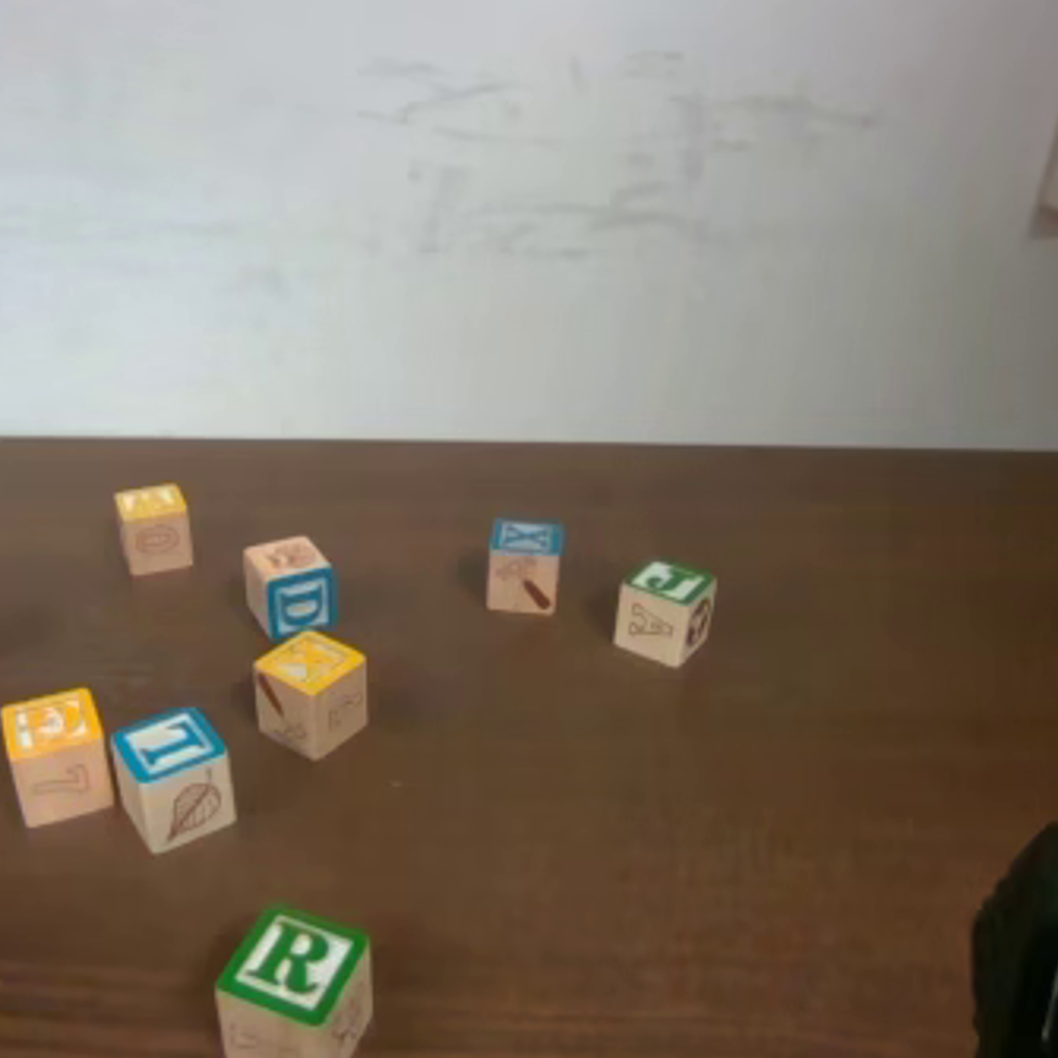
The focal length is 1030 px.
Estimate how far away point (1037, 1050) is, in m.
0.084
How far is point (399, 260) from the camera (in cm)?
57.1
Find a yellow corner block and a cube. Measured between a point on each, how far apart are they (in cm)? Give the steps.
Yellow corner block: at (45, 724), depth: about 34.2 cm
Cube: at (172, 759), depth: about 32.8 cm
Offset in the image plane: about 4.6 cm
Depth offset = 34.2 - 32.8 = 1.4 cm
Straight-line distance = sqrt(offset in the image plane^2 + depth offset^2) = sqrt(4.6^2 + 1.4^2) = 4.8 cm
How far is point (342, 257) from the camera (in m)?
0.571
